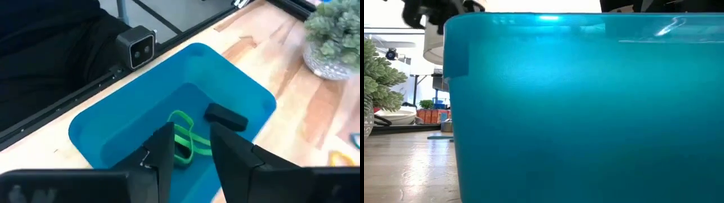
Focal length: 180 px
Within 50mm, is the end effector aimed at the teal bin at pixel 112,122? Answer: No.
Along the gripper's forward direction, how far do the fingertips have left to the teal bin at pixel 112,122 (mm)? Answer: About 85mm.
